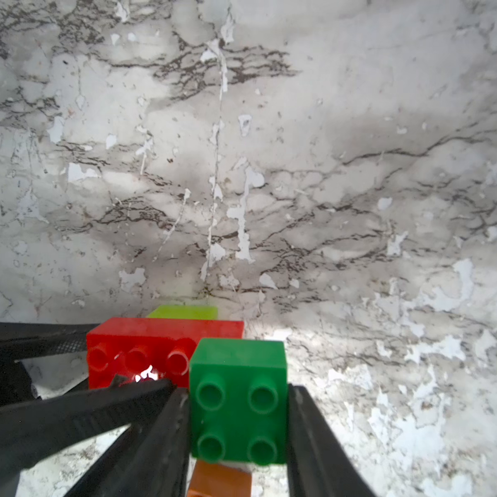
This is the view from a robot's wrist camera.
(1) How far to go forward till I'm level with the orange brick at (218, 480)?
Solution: Approx. 15 millimeters.
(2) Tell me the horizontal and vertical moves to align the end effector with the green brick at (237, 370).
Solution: 1 millimeter to the right and 20 millimeters up, then it's aligned.
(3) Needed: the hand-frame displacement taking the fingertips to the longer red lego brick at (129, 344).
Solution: You'd move 41 millimeters to the left, 7 millimeters up and 19 millimeters forward.
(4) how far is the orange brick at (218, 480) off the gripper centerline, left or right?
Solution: Approximately 8 millimeters to the left.
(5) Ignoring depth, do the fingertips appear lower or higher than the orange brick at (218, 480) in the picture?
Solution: In the picture, the fingertips appear higher than the orange brick at (218, 480).
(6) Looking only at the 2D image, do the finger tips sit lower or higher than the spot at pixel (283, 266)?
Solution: In the 2D image, the finger tips appear lower than the spot at pixel (283, 266).
